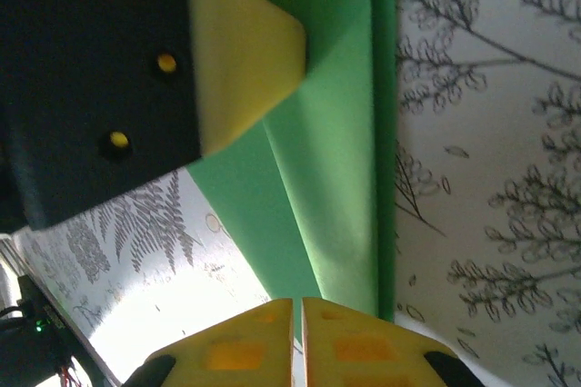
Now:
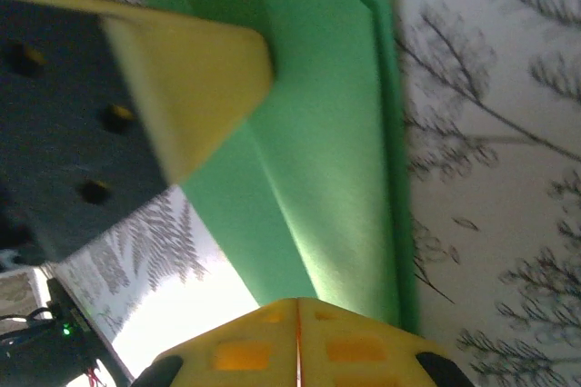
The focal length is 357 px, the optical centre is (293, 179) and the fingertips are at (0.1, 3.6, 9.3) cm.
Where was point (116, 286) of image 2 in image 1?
[96, 273]
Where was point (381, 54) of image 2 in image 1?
out of view
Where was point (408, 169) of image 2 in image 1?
[402, 104]
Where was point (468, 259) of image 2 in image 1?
[459, 187]
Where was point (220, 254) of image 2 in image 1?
[211, 220]
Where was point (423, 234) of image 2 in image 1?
[415, 169]
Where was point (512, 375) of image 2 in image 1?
[499, 300]
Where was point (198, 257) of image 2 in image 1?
[186, 227]
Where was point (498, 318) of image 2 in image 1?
[487, 244]
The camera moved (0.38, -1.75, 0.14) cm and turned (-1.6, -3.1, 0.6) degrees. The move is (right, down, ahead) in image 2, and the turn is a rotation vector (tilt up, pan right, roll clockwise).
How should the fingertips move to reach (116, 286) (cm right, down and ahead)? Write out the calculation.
Match in image 1: (96, 273)
Lens distortion: small
Corrected for the turn = (96, 273) rotated by (1.6, 3.1, -0.6) degrees = (123, 262)
Disparity in y = 262 - 286 = -24 px
Pixels from centre = 262 - 179 = 83 px
Depth = (focal length * move down - pixels from centre * move ahead) / disparity = (357 * (-1.75) - 83 * 0.14) / (-24) = (-624.75 - 11.62) / (-24) = -636.37 / (-24) = 26.5 cm
Right of the camera ~ -13.3 cm
Down from the camera ~ 8.1 cm
Offset = (right, down, depth) - fingertips = (-13.3, 8.1, 26.5) - (0.1, 3.6, 9.3) = (-13.4, 4.5, 17.2) cm
Is that point where the fingertips would close? no
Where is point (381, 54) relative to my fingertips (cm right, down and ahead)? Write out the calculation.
Match in image 1: out of view, so can't triangulate
Depth by eye ~ 7.4 cm
Right of the camera = (x - centre x) * depth / focal length = (381 - 293) * 7.4 / 357 = 1.8 cm
Down from the camera = (y - centre y) * depth / focal length = (54 - 179) * 7.4 / 357 = -2.6 cm
Offset = (right, down, depth) - fingertips = (1.8, -2.6, 7.4) - (0.1, 3.6, 9.3) = (1.7, -6.2, -1.9) cm
Is that point where the fingertips would close? no
